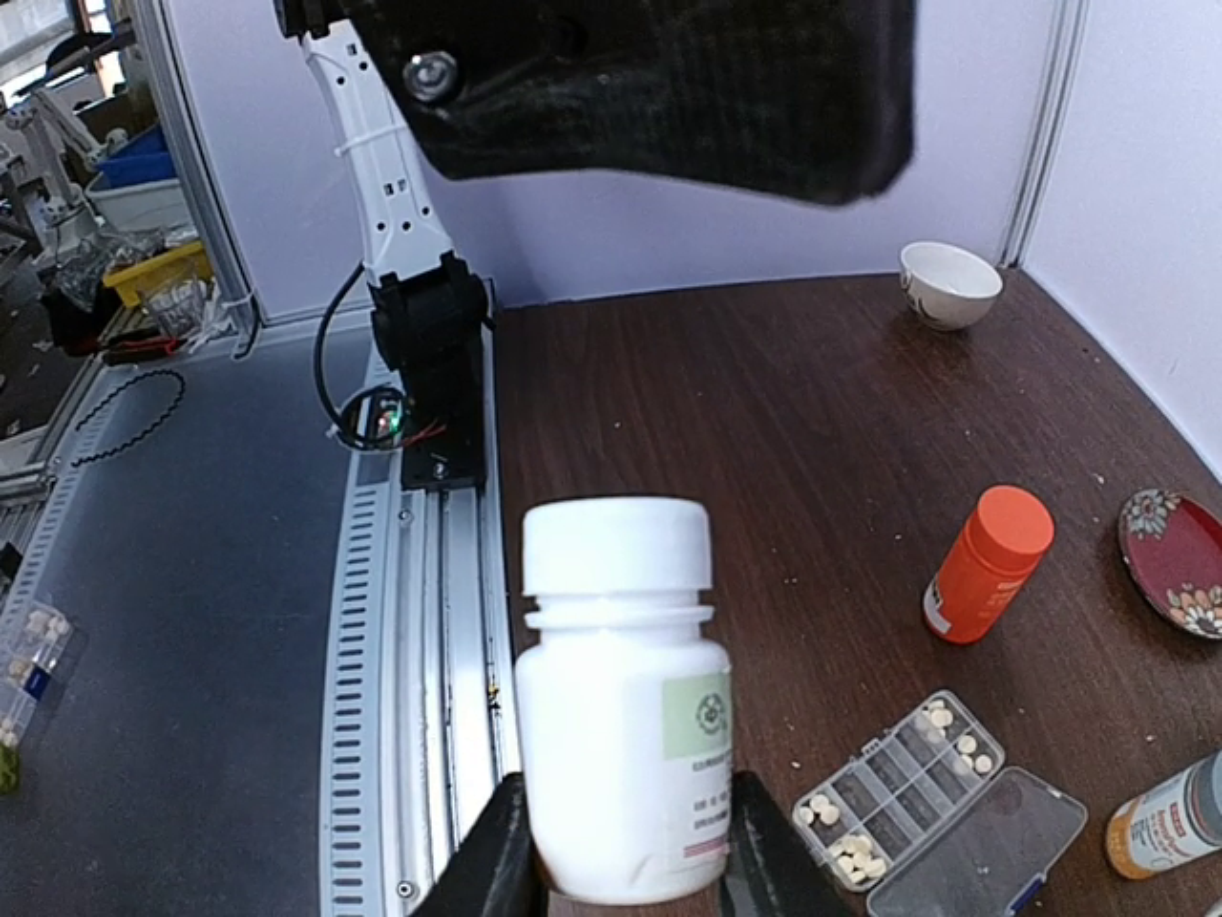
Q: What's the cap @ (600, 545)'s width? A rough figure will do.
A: About 1 cm.
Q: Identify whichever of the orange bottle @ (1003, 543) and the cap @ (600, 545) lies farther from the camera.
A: The orange bottle.
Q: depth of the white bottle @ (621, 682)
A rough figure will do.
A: About 7 cm.
